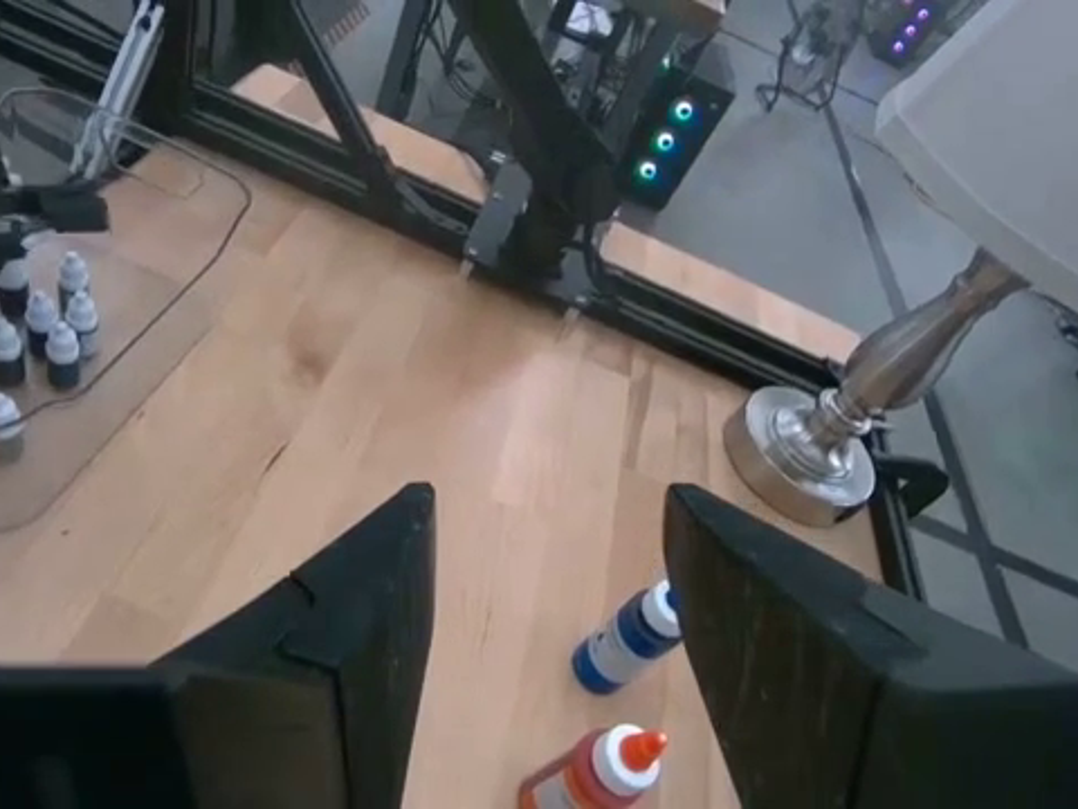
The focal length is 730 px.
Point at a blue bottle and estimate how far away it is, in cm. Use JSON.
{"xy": [636, 639], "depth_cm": 39.9}
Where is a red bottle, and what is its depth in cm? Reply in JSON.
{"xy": [600, 774], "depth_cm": 32.3}
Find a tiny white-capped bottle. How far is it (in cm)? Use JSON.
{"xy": [81, 317], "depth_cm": 45.7}
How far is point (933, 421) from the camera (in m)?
2.41
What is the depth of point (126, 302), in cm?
51.8
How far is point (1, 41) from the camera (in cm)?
64.4
